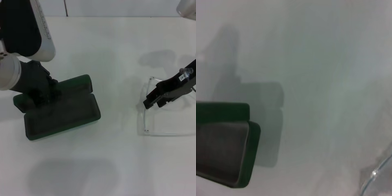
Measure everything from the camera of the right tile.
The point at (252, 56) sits 34.8 centimetres from the camera.
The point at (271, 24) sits 33.8 centimetres from the camera.
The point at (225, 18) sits 38.9 centimetres from the camera.
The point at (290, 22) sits 32.2 centimetres from the camera.
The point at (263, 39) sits 34.1 centimetres from the camera.
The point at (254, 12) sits 35.8 centimetres from the camera.
